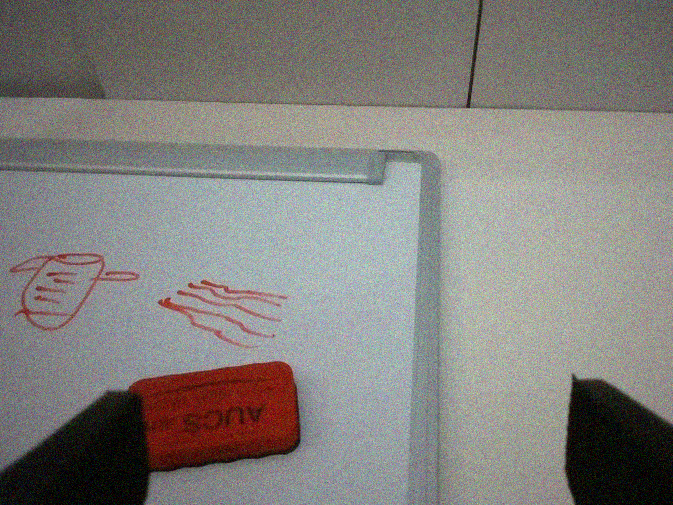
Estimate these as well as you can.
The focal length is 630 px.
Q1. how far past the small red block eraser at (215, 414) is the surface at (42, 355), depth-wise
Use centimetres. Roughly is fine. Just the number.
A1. 7

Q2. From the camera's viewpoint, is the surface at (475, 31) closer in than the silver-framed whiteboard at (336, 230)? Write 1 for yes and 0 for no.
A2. 0

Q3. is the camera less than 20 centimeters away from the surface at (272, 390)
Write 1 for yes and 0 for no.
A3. 0

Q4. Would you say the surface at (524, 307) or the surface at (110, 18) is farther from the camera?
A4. surface at (110, 18)

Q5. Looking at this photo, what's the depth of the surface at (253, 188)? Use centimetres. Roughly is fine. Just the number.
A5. 58

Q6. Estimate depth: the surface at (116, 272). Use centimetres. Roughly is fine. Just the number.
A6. 51

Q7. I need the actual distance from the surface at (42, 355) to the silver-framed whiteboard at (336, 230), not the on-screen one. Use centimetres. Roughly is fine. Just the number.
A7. 24

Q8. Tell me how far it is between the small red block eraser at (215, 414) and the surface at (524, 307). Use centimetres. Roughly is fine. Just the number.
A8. 24

